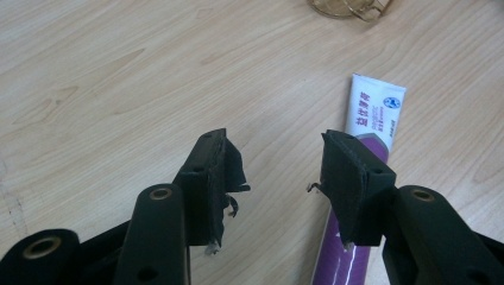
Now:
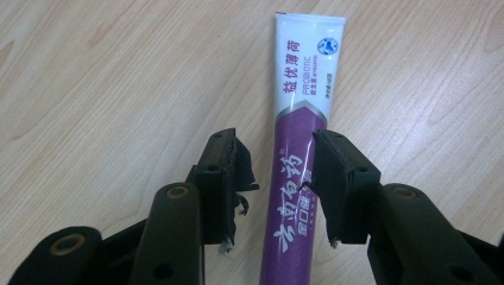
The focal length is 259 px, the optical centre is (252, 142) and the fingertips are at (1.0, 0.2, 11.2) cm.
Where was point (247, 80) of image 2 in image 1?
[322, 114]
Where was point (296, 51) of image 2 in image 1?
[367, 100]
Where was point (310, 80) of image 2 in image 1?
[378, 121]
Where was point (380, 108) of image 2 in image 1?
[431, 160]
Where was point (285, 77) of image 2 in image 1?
[358, 114]
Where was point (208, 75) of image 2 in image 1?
[290, 104]
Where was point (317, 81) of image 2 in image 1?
[384, 123]
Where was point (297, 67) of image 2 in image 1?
[368, 110]
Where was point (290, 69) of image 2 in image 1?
[362, 110]
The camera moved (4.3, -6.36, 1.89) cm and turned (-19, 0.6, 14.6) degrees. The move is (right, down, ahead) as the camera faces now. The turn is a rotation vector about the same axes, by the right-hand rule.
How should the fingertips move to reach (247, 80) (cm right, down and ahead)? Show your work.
Match in image 1: (322, 114)
Lens distortion: small
Corrected for the turn = (322, 114) rotated by (19, -0.6, -14.6) degrees = (305, 2)
Parallax in y = 2 − 80 = -78 px
Pixels from centre = 2 − 142 = -140 px
Depth = (focal length × move down − pixels from centre × move ahead) / parallax = (259 × (-6.36) − (-140) × 1.89) / (-78) = (-1647.24 − (-264.6)) / (-78) = -1382.64 / (-78) = 17.7 cm
Right of the camera = (x − centre x) × depth / focal length = (247 − 252) × 17.7 / 259 = -0.3 cm
Down from the camera = (y − centre y) × depth / focal length = (80 − 142) × 17.7 / 259 = -4.2 cm
From the fingertips = (right, down, depth) − fingertips = (-0.3, -4.2, 17.7) − (1.0, 0.2, 11.2) = (-1.3, -4.4, 6.5) cm
Between the fingers? no
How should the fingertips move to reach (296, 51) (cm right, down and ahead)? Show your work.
Match in image 1: (367, 100)
Lens distortion: small
Corrected for the turn = (367, 100) rotated by (19, -0.6, -14.6) degrees = (352, -29)
Parallax in y = -29 − 51 = -80 px
Pixels from centre = -29 − 142 = -171 px
Depth = (focal length × move down − pixels from centre × move ahead) / parallax = (259 × (-6.36) − (-171) × 1.89) / (-80) = (-1647.24 − (-323.19)) / (-80) = -1324.05 / (-80) = 16.6 cm
Right of the camera = (x − centre x) × depth / focal length = (296 − 252) × 16.6 / 259 = 2.8 cm
Down from the camera = (y − centre y) × depth / focal length = (51 − 142) × 16.6 / 259 = -5.8 cm
From the fingertips = (right, down, depth) − fingertips = (2.8, -5.8, 16.6) − (1.0, 0.2, 11.2) = (1.8, -6.0, 5.4) cm
Between the fingers? no
